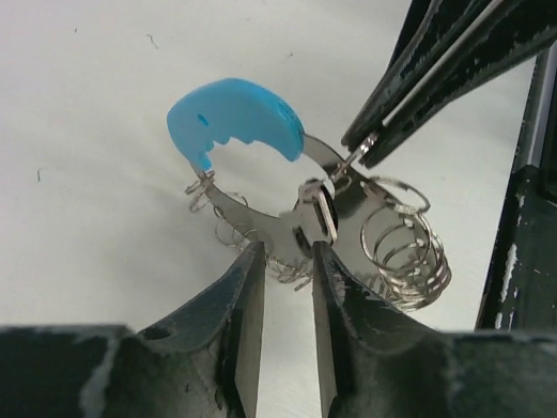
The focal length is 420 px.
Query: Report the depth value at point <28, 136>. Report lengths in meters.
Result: 0.284 m
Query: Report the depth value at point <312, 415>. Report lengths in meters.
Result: 0.244 m
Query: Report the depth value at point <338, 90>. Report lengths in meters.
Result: 0.336 m
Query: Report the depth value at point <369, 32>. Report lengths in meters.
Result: 0.367 m
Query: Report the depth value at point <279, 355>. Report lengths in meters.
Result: 0.254 m
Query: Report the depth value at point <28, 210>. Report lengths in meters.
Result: 0.265 m
